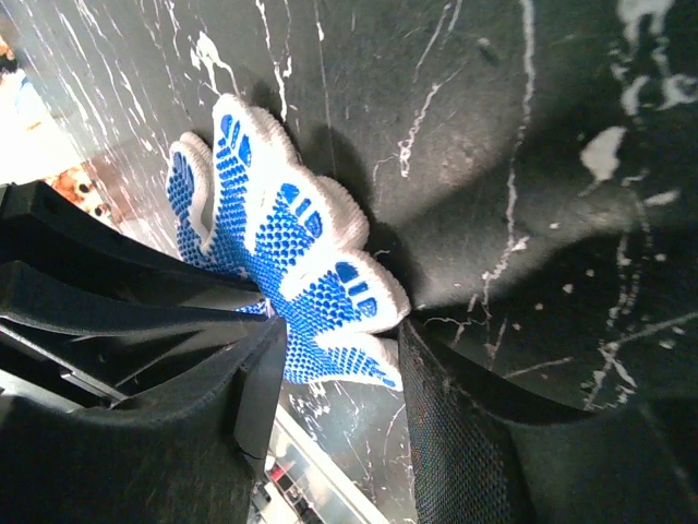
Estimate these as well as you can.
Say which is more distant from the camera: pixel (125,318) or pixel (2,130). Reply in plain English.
Pixel (2,130) lies farther out.
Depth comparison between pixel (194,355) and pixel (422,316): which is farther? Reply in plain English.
I think pixel (194,355).
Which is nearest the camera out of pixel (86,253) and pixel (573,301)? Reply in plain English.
That's pixel (573,301).
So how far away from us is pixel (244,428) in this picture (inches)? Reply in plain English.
Depth: 3.4 inches.
